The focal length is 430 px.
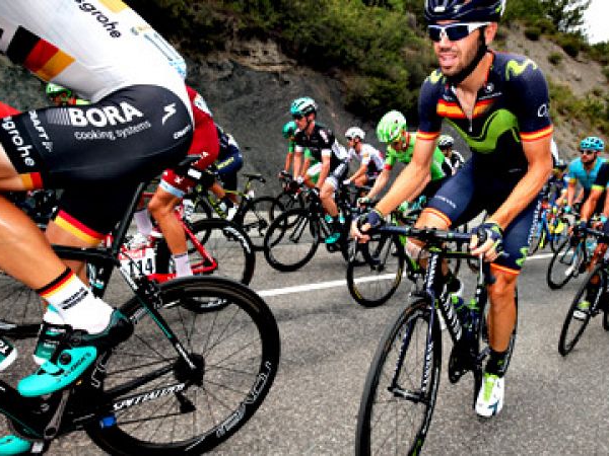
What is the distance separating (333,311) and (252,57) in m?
12.0

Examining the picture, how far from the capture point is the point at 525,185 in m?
2.33

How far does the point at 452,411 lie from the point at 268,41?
14262 millimetres

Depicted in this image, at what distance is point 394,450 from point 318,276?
343 cm

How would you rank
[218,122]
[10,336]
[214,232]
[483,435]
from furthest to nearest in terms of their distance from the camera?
[218,122], [214,232], [10,336], [483,435]

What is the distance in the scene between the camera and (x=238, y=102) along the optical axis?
44.3ft

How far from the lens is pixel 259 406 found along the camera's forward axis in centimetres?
244

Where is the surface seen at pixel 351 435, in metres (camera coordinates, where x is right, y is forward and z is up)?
(0.26, 2.39, -1.16)

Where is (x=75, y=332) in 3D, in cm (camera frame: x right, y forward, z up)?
(-84, 160, -39)

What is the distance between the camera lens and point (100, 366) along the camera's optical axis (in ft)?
6.04

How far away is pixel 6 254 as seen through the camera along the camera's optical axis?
1.43 meters

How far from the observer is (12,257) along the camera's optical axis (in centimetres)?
144

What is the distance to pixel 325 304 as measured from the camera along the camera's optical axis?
4539 millimetres

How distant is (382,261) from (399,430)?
3033mm

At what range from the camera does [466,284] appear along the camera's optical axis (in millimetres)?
5893

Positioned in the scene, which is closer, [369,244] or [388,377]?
[388,377]

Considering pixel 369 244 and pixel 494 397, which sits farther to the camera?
pixel 369 244

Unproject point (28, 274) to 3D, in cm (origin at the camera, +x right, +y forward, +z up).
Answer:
(-92, 146, -15)

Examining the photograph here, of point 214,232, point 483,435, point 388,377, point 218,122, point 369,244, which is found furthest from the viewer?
point 218,122

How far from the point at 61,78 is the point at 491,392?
9.29ft

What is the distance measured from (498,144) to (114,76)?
87.5 inches

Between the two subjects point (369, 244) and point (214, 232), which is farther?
point (369, 244)

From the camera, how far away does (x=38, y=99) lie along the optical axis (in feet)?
33.9
